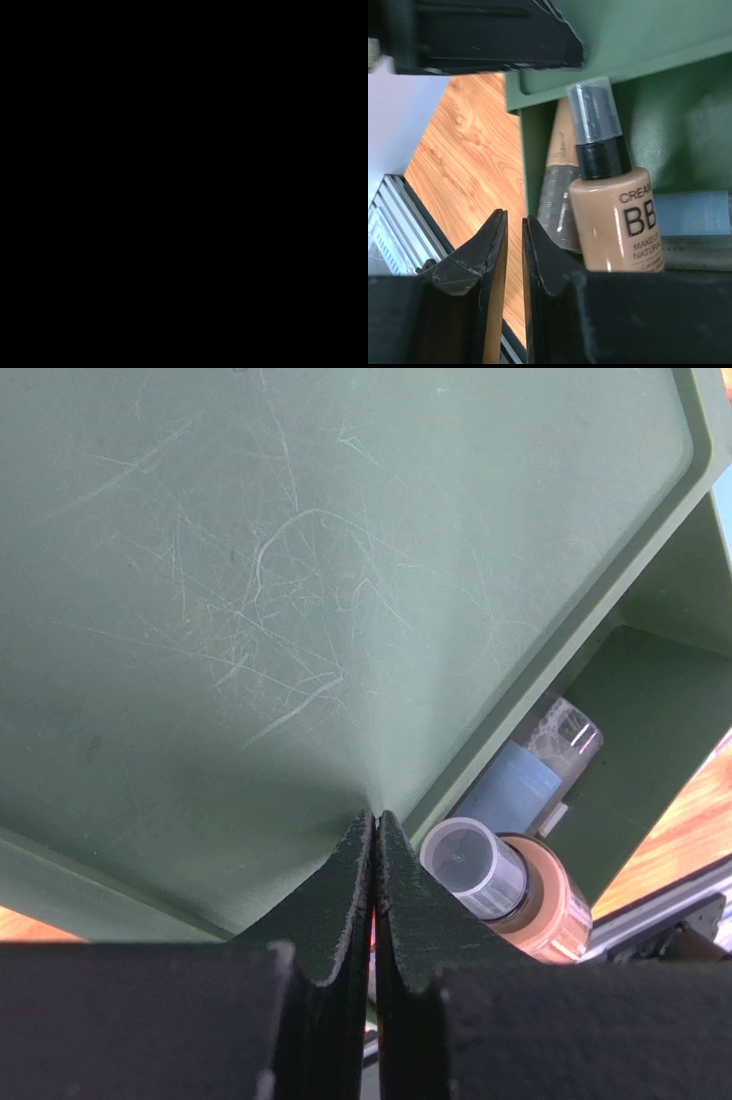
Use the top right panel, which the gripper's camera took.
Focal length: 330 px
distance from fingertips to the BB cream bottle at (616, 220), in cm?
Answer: 4.6 centimetres
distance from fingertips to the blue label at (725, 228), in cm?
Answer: 9.8 centimetres
